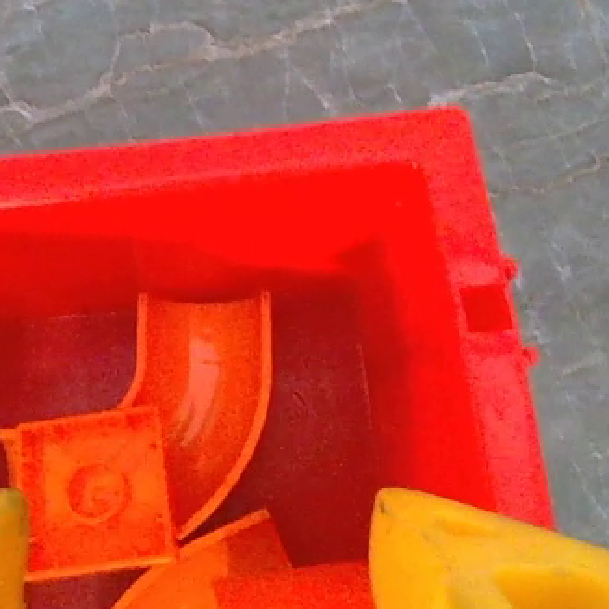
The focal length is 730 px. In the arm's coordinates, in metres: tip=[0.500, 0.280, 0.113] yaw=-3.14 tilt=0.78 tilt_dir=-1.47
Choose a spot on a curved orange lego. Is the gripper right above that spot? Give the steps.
Curved orange lego: at (205, 355)
Spot straight below the gripper: (233, 513)
Gap right in the picture ≈ -0.007 m
Gap up in the picture ≈ 0.035 m
Picture right, in the arm's axes = (cos(yaw), sin(yaw)) = (cos(-3.14), sin(-3.14)) = (-1.000, -0.002)
Picture up, in the arm's axes = (-sin(yaw), cos(yaw)) = (0.002, -1.000)
Move = gap right × picture right + gap up × picture up = -0.007 × (-1.000, -0.002) + 0.035 × (0.002, -1.000) = (0.007, -0.035) m
Goal = tip + move = (0.500, 0.280) + (0.007, -0.035) = (0.507, 0.245) m
Length of the move = √(0.007² + (-0.035)²) = 0.036 m
Lined up (within 0.02 m)? 0.036 ≥ 0.02, so no
